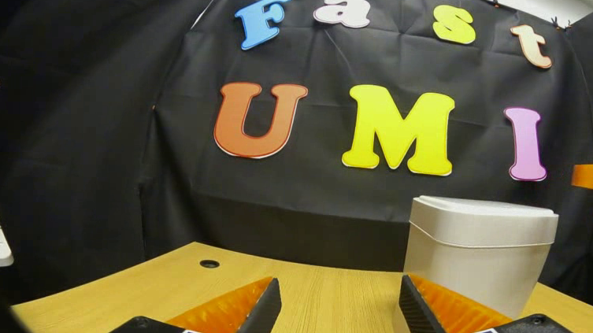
> From this vantage point, how far off is point [281, 172] (inches)?
26.2 in
> From this vantage point, how far off is point [358, 84] (inches)?
26.3 in
> From this vantage point, how far off is point [473, 147] (inches)?
23.2 in
